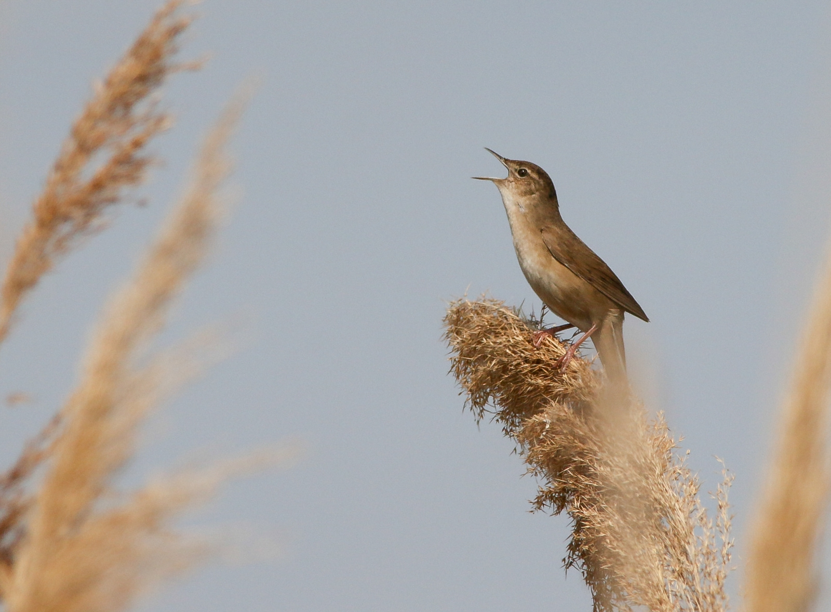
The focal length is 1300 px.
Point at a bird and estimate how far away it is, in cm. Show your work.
Pixel: (564, 269)
Edge pixels: (486, 147), (626, 378)
Size in pixels = sqrt((626 - 486)**2 + (378 - 147)**2) = 270 px
True size ~ 12.8 cm
Depth = focal length * true size / size in pixels = 1300 * 12.8 / 270 = 61.6 cm
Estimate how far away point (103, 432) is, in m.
0.286
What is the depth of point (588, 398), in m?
0.403
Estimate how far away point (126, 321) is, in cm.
28.6
